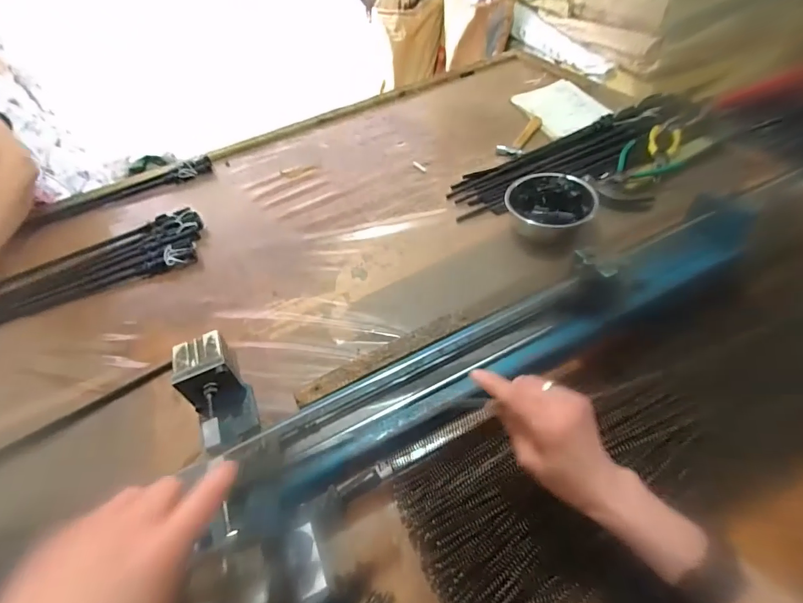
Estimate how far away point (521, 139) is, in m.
0.899
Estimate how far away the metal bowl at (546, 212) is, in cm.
69.1
